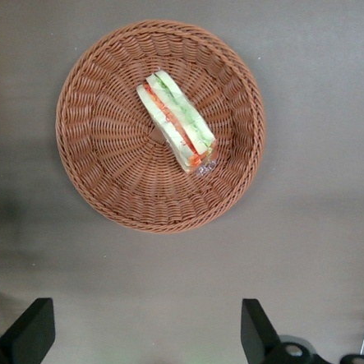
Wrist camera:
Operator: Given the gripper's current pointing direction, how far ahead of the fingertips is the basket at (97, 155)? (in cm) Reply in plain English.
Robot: The basket at (97, 155): 35.7 cm.
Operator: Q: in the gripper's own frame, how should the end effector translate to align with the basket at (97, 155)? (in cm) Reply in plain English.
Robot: Adjust 10.7 cm left and 6.7 cm up.
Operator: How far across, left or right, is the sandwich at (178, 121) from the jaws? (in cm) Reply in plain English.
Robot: 1.9 cm right, approximately.
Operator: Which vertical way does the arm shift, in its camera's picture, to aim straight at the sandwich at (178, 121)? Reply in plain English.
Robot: The answer is up.
